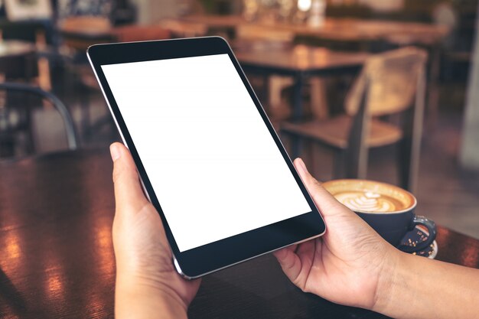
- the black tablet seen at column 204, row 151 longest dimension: 22.2 cm
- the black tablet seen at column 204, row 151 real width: 12.8 cm
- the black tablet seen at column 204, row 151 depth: 70.3 cm
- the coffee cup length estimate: 11.9 cm
